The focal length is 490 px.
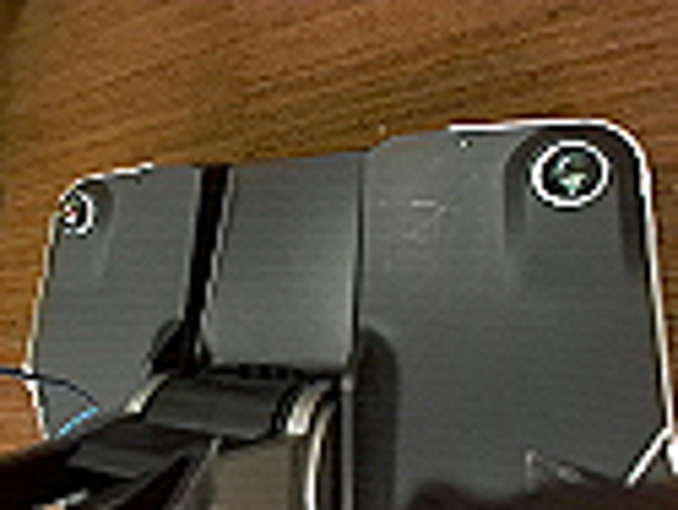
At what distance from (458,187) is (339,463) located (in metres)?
0.257

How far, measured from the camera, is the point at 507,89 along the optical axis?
23.43 inches

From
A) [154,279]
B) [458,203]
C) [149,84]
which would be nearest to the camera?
[458,203]

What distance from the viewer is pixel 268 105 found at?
2.638 feet

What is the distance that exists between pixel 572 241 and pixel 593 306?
54 millimetres

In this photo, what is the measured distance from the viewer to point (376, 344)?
17.01 inches

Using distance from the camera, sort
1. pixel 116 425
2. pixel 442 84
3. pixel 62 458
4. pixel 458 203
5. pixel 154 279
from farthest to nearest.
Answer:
pixel 442 84 → pixel 154 279 → pixel 458 203 → pixel 116 425 → pixel 62 458

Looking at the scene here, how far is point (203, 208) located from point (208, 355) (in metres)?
0.163

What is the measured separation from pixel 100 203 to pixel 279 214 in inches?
8.97

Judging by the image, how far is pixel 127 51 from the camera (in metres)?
0.852

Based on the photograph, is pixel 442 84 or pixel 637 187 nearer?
pixel 637 187

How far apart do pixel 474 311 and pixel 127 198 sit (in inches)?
16.30

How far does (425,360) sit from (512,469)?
10.3 centimetres

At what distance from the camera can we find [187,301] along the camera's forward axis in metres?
0.513

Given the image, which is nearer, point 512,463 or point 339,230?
point 512,463

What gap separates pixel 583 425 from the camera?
0.388 m

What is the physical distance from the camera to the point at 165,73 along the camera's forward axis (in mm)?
842

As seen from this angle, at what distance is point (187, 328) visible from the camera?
510 millimetres

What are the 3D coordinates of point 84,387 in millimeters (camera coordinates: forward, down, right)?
(539, 153, -292)

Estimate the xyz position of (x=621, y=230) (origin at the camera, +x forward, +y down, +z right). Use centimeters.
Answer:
(40.1, -1.9, 21.8)

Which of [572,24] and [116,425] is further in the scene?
[572,24]

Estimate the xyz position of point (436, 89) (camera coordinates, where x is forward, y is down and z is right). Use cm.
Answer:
(69.8, -23.2, 13.5)

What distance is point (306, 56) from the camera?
741mm
